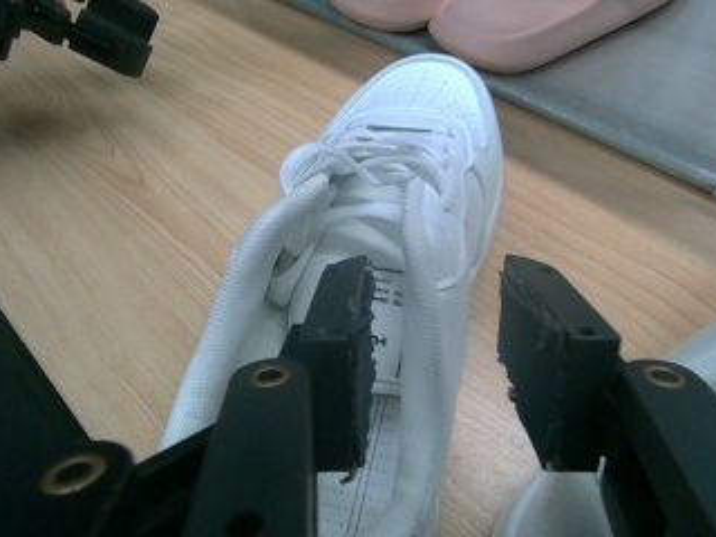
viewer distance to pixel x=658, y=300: 8.8 in.
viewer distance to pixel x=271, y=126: 13.0 in.
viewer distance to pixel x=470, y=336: 8.9 in.
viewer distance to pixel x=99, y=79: 15.1 in.
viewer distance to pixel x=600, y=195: 10.4 in.
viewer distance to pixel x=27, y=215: 12.1 in.
